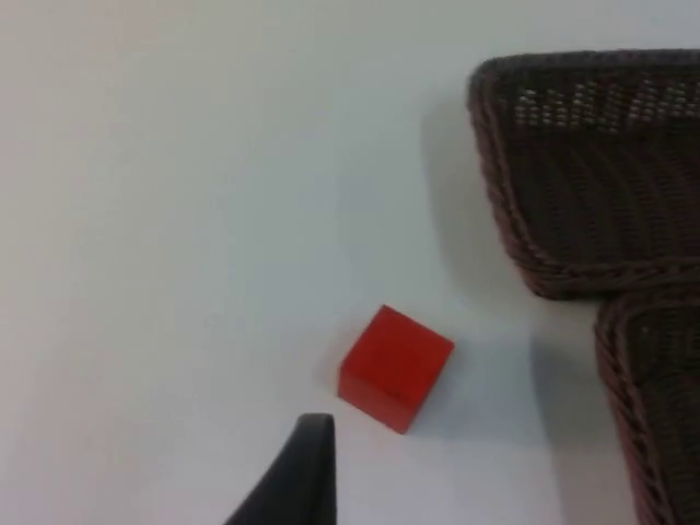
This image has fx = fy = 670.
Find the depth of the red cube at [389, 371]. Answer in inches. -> 14.7 inches
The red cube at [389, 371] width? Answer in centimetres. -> 4.8 centimetres
